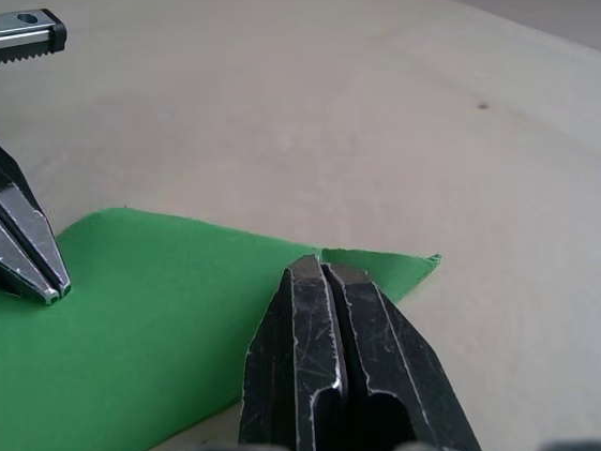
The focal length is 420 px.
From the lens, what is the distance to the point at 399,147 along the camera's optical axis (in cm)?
15.2

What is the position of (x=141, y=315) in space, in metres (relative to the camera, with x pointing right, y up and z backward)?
(-0.039, -0.022, -0.102)

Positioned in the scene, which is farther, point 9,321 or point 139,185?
point 139,185

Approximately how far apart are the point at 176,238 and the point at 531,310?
3.73 inches

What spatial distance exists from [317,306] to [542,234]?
84 millimetres

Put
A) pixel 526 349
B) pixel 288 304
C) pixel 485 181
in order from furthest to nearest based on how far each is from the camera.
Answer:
pixel 485 181
pixel 526 349
pixel 288 304

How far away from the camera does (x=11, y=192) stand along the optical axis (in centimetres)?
10.6

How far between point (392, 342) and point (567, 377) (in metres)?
0.05

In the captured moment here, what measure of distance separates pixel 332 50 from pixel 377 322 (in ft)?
0.57

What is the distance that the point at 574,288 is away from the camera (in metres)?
0.11

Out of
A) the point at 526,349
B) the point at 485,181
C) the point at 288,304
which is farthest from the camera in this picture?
the point at 485,181

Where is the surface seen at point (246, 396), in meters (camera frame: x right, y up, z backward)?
(-0.008, -0.025, -0.061)

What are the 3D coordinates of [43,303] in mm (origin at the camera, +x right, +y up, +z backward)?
(-64, -19, -102)

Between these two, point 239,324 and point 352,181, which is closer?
point 239,324

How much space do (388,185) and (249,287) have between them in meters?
0.06

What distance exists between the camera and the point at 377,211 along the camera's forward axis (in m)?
0.13

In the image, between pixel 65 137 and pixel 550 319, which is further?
pixel 65 137

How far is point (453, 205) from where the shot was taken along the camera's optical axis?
0.424 feet

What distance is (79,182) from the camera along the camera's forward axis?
14.2 cm

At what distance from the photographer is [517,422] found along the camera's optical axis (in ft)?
0.28

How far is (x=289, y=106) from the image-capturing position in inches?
6.81

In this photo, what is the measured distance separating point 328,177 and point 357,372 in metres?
0.09

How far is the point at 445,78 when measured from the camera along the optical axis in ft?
0.61
